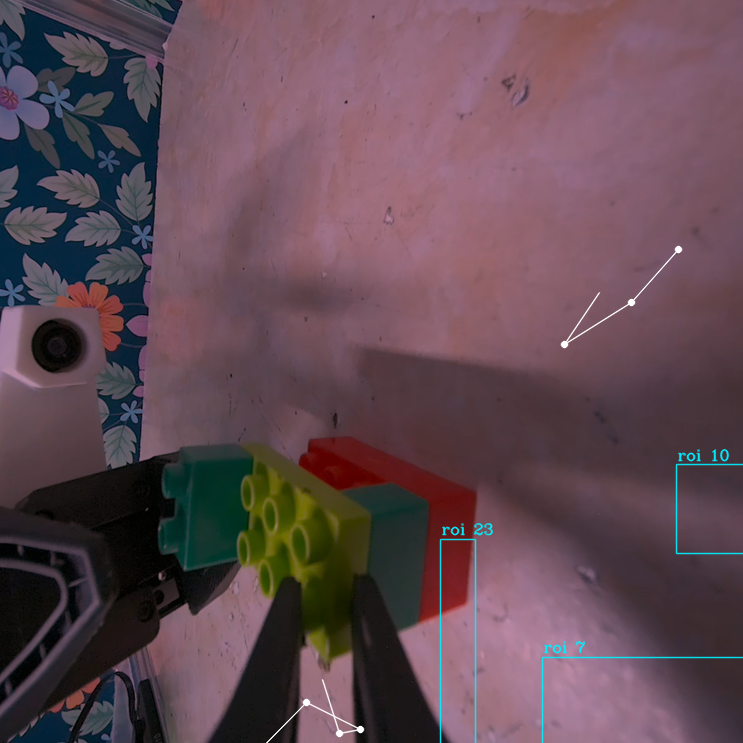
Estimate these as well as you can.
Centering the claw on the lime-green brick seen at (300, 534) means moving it 0.1in left and 0.8in up.
